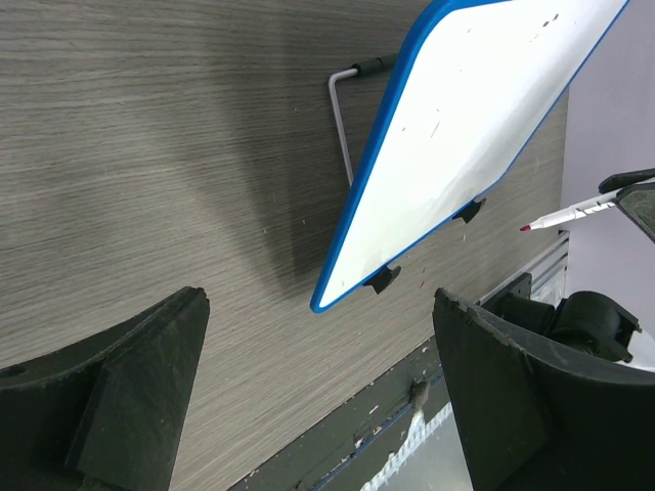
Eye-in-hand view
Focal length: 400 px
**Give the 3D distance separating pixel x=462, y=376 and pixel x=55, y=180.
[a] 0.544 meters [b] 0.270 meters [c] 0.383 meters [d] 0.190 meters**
[d] 0.190 meters

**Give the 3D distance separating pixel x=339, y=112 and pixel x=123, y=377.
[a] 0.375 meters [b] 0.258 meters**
[b] 0.258 meters

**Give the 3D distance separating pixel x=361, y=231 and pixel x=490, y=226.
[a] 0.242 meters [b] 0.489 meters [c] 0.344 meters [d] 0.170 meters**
[c] 0.344 meters

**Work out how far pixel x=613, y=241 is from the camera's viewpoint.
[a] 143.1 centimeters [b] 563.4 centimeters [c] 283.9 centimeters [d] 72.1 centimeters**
[d] 72.1 centimeters

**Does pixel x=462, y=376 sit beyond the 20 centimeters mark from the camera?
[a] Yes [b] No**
[b] No

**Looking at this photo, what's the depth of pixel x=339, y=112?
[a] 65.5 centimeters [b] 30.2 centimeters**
[b] 30.2 centimeters

